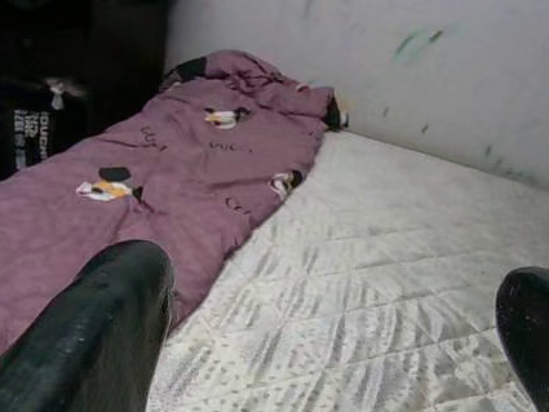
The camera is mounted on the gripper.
Q: Tell me the distance between the camera and the point at (x=274, y=283).
A: around 76.4 centimetres
Q: Estimate the distance from the camera to the point at (x=361, y=180).
A: around 118.2 centimetres
Q: what depth is the point at (x=342, y=291) at
A: around 77.7 centimetres
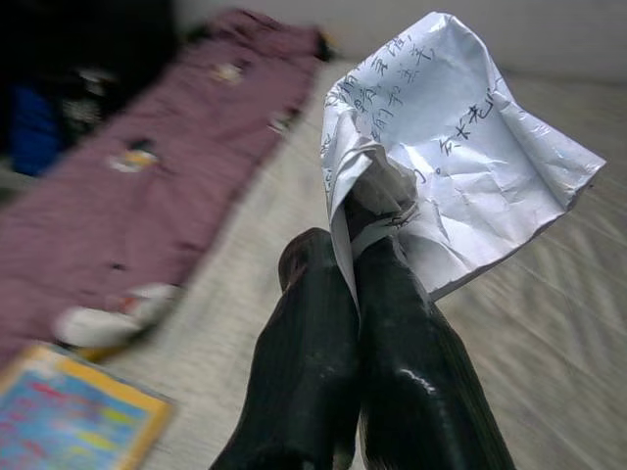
Q: Tell me the distance between the camera and the point at (x=152, y=349).
A: around 49.5 centimetres
Q: Estimate the distance from the camera to the point at (x=131, y=346).
A: around 49.7 centimetres
Q: what depth is the point at (x=173, y=352) at
A: around 49.0 centimetres
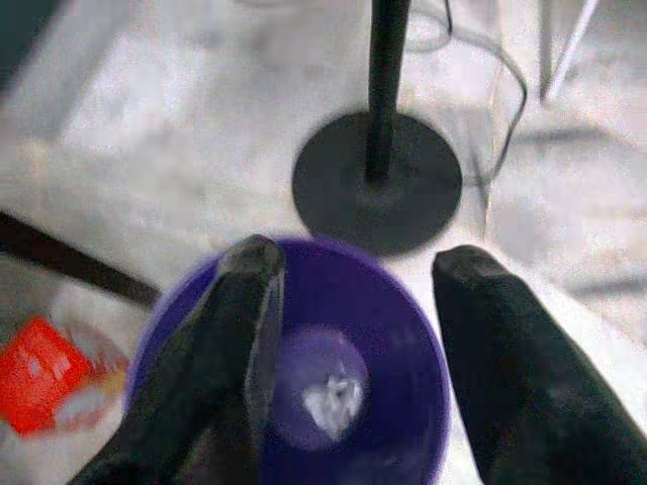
Q: Tell me the distance between the camera and the point at (x=21, y=364).
A: around 52.7 centimetres
Q: Estimate the distance from the camera to the point at (x=38, y=188).
A: around 76.5 centimetres
Q: what depth is the point at (x=400, y=159) at
A: around 69.3 centimetres
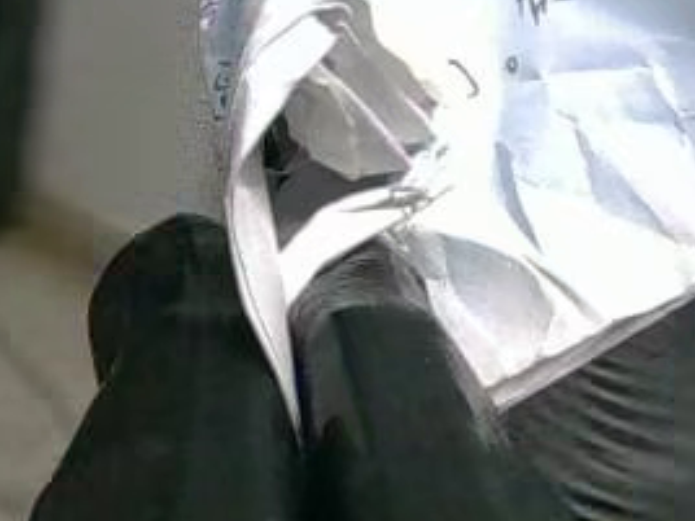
Q: Tell me the distance between the camera and the point at (x=291, y=58).
A: around 8.3 centimetres
Q: Estimate the distance from the camera to the point at (x=667, y=413).
A: around 43.2 centimetres
Q: what depth is the point at (x=501, y=149) at
A: around 11.1 centimetres
